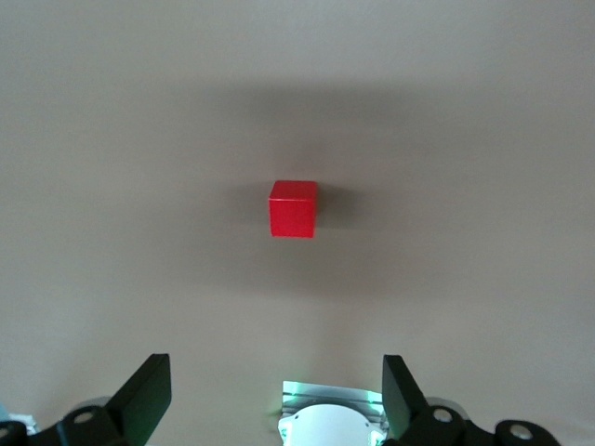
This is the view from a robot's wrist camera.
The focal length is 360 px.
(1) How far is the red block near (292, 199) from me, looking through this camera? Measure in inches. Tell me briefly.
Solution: The red block near (292, 199) lies at roughly 14.9 in from the camera.
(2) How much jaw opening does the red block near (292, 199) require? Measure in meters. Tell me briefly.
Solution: Measured across, the red block near (292, 199) comes to 0.049 m.
